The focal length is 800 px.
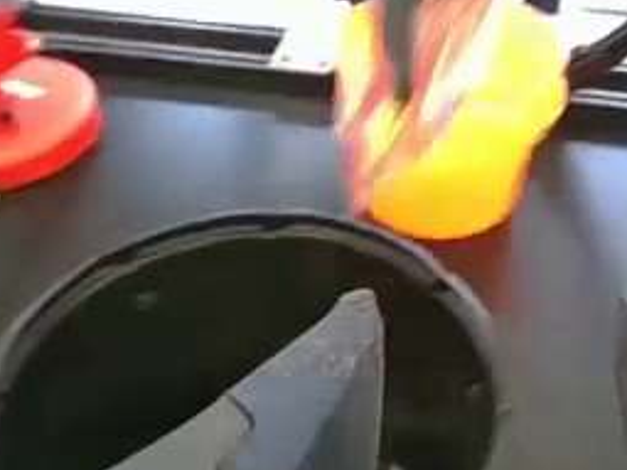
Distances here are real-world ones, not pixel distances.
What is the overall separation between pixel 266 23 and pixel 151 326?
1.404ft

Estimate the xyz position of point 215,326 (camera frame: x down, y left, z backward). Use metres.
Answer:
(0.040, 0.042, -0.359)

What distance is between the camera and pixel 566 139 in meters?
0.59

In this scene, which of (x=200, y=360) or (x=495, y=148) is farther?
(x=495, y=148)

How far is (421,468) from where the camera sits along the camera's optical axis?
0.36 metres

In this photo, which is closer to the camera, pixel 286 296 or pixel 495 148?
pixel 286 296

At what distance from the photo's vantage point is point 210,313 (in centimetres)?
35.4

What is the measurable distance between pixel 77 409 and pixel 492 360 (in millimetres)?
161

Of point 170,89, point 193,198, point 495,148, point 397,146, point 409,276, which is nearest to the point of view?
point 397,146

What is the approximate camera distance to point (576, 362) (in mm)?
441

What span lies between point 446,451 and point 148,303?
0.454 ft

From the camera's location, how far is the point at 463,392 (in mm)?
315

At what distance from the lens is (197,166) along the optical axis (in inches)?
23.08

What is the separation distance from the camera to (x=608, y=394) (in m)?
0.42

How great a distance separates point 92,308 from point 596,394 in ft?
0.88

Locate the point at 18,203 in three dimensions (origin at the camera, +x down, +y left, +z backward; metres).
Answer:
(-0.022, 0.198, -0.564)

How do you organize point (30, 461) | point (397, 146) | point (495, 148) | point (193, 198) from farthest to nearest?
point (193, 198)
point (495, 148)
point (30, 461)
point (397, 146)

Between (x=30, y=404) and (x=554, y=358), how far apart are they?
0.28 metres

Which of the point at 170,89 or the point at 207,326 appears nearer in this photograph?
the point at 207,326

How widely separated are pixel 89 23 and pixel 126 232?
0.896 ft

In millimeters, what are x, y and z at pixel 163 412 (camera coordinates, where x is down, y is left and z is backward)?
(78, 65, -368)

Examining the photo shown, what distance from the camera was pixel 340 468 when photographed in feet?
0.27

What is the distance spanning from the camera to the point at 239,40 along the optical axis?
0.69 meters
